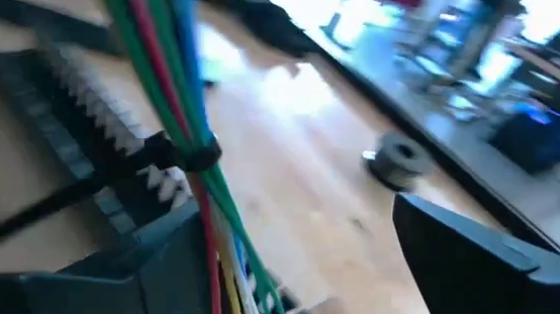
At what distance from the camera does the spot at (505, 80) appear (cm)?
294.8 cm
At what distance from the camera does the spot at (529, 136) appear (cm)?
261.5 cm
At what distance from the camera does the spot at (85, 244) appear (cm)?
20.1 cm
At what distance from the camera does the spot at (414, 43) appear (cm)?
342.5 cm
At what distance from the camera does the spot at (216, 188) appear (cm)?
8.6 cm
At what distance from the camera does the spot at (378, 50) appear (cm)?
346.5 cm
